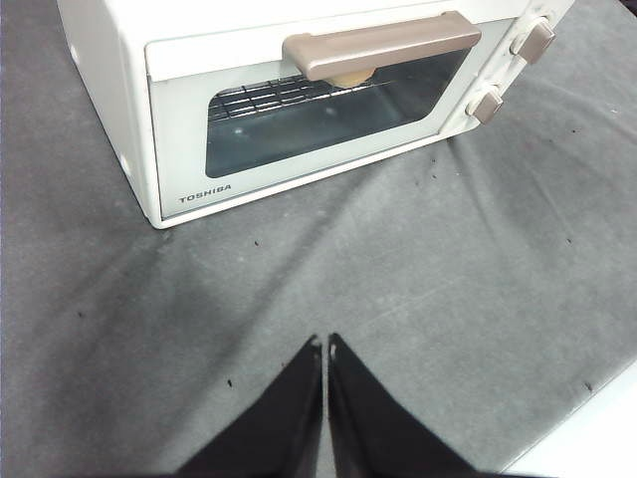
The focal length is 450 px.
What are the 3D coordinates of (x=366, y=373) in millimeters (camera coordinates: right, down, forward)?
(8, 28, 93)

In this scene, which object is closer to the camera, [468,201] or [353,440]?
[353,440]

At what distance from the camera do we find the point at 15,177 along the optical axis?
1.224ft

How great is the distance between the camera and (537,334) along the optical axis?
1.405ft

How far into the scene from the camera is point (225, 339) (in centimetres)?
35.0

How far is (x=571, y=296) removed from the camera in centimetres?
46.3

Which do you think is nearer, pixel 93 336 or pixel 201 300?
pixel 93 336

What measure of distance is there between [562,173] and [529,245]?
137mm

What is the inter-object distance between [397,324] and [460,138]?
26.1 centimetres

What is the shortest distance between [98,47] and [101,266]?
16.4 cm

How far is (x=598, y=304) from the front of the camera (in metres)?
0.467

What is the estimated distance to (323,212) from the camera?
43.5 cm

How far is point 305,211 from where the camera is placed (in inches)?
16.93

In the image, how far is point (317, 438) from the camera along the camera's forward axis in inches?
4.28

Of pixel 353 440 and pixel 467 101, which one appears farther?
pixel 467 101

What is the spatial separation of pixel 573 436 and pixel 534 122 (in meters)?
0.387

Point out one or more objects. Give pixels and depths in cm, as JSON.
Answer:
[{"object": "oven", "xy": [110, 60], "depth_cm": 25.0}]

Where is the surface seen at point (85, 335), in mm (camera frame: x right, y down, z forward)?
(-173, 69, 326)
